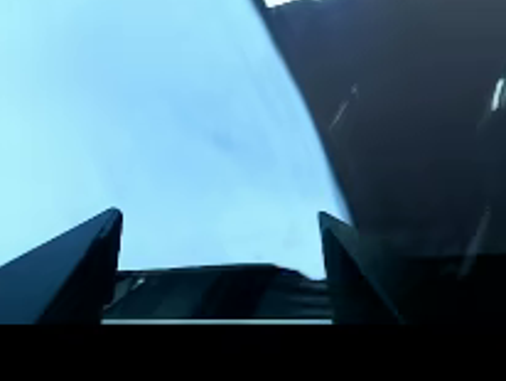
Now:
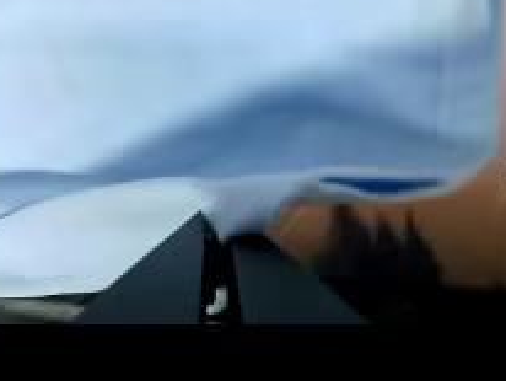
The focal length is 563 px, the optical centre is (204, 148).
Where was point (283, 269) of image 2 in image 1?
on the gripper
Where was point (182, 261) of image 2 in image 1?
on the gripper
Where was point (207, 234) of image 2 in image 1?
on the gripper
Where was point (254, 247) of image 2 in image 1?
on the gripper
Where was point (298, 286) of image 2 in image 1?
on the gripper
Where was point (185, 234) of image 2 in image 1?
on the gripper
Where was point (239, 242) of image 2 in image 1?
on the gripper
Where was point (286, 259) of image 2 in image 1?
on the gripper
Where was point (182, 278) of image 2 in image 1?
on the gripper
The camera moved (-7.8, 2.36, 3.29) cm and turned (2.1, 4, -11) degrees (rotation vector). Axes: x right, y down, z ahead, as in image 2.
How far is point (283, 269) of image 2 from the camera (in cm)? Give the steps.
Same point in image 1: it moves with the camera, so can't triangulate
Estimated depth ≈ 12.0 cm
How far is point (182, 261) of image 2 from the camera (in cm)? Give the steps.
Same point in image 1: it moves with the camera, so can't triangulate
Estimated depth ≈ 12.2 cm
